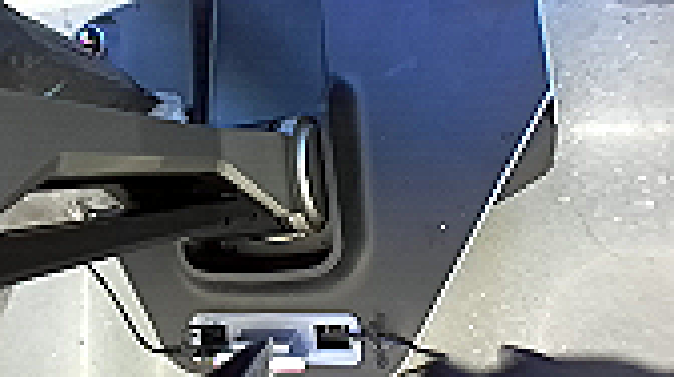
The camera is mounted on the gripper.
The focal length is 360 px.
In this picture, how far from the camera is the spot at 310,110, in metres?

0.421

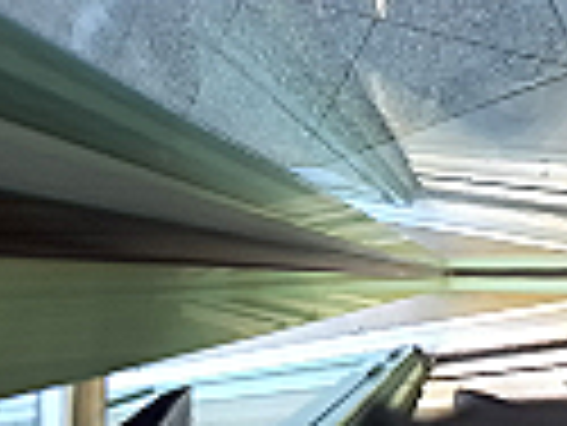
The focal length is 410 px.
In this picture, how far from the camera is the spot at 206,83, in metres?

1.376

